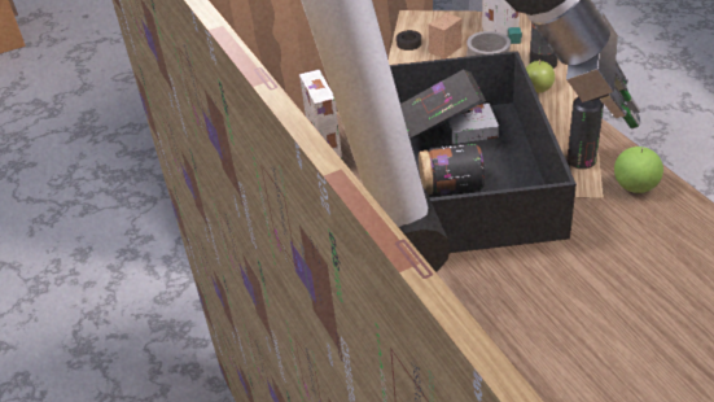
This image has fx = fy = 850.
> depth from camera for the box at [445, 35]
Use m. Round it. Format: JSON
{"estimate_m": 1.8}
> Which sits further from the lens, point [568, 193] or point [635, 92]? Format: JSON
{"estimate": "point [635, 92]"}
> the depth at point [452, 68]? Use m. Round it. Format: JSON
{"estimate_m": 1.6}
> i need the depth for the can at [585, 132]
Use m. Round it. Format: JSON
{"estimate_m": 1.5}
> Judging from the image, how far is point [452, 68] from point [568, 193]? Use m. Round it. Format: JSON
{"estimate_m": 0.4}
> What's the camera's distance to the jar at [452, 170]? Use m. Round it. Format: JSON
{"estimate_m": 1.4}
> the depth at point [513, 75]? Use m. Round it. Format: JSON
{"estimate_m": 1.6}
